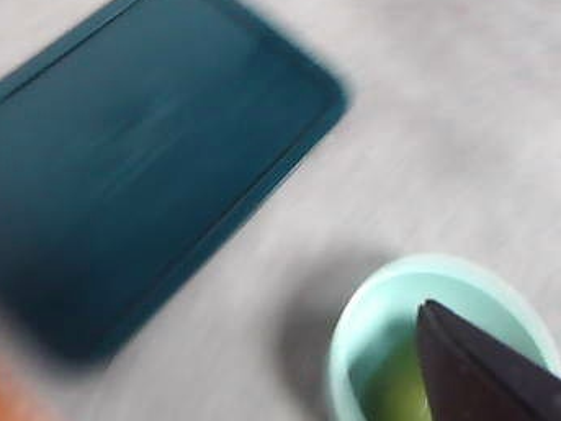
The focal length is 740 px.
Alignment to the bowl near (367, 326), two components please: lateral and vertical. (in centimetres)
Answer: right: 8.7 cm, down: 16.4 cm
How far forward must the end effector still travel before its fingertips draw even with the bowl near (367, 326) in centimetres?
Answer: 24.2 cm
